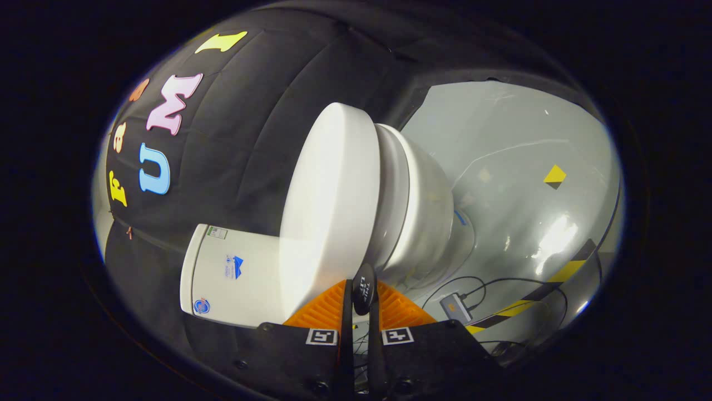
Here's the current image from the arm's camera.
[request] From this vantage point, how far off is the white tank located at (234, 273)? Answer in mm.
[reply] It's roughly 362 mm from the lens.
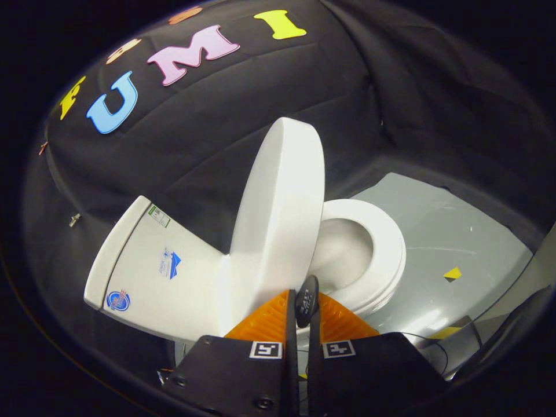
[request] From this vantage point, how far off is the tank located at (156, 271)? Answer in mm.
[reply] It's roughly 332 mm from the lens.
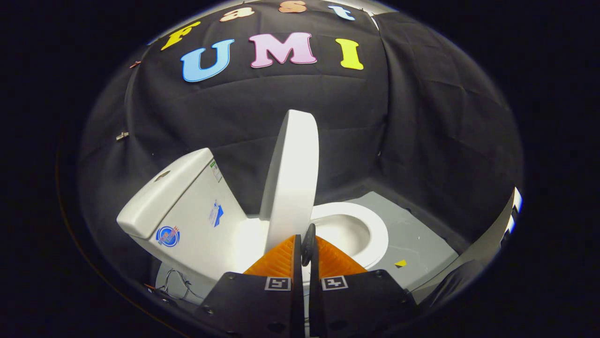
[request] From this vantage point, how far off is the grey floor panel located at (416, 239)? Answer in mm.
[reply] It's roughly 580 mm from the lens.
